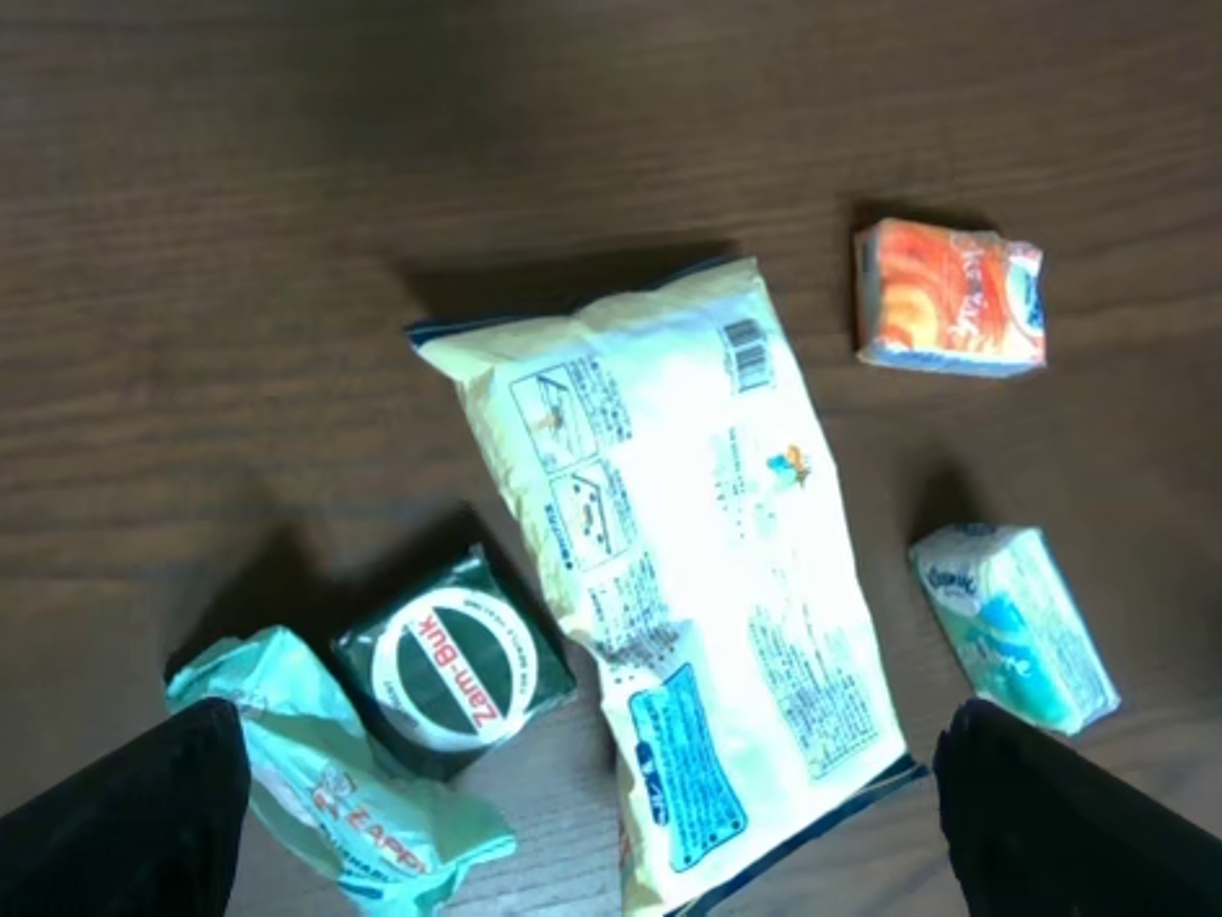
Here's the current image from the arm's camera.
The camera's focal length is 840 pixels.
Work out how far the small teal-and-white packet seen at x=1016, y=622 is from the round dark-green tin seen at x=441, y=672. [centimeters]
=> 20.2 cm
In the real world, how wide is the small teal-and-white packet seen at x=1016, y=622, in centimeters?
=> 5.1 cm
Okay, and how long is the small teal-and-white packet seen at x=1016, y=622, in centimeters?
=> 8.1 cm
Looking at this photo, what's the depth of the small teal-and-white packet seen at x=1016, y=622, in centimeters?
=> 29.6 cm
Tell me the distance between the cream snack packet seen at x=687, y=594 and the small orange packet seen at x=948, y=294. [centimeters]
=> 15.0 cm
